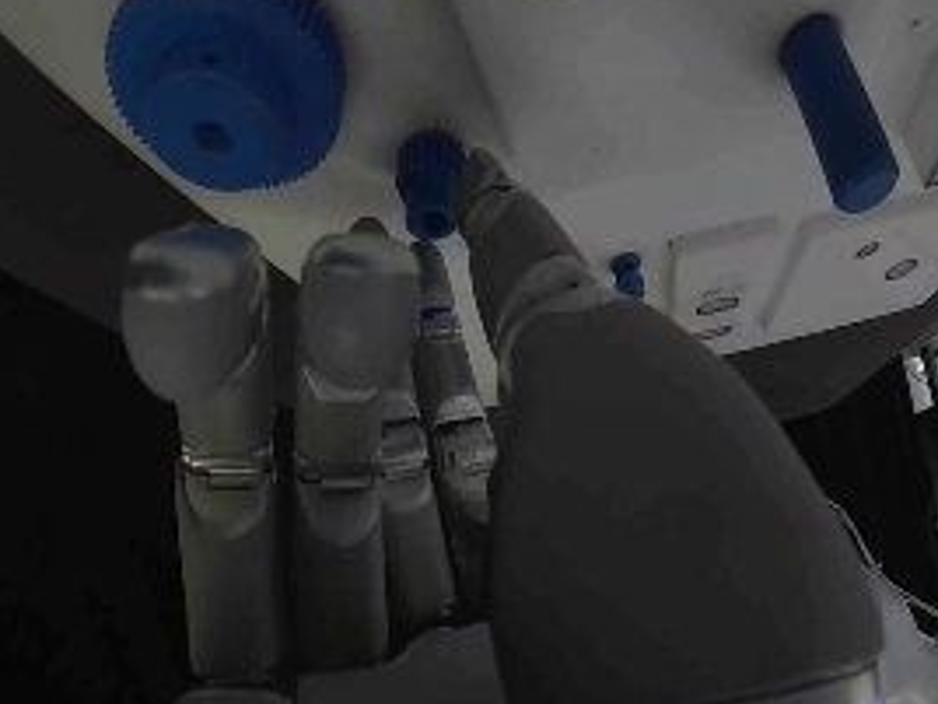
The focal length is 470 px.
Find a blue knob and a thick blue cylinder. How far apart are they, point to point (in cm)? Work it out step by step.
Blue knob: pixel (225, 64), depth: about 8.0 cm
Thick blue cylinder: pixel (848, 141), depth: about 8.5 cm
Difference in the image plane: about 13.3 cm
Depth difference = 8.5 - 8.0 = 0.5 cm
Total distance = sqrt(difference in the image plane^2 + depth difference^2) = sqrt(13.3^2 + 0.5^2) = 13.3 cm
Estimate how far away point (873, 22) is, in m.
0.091
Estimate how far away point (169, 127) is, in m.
0.087
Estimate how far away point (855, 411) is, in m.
1.288
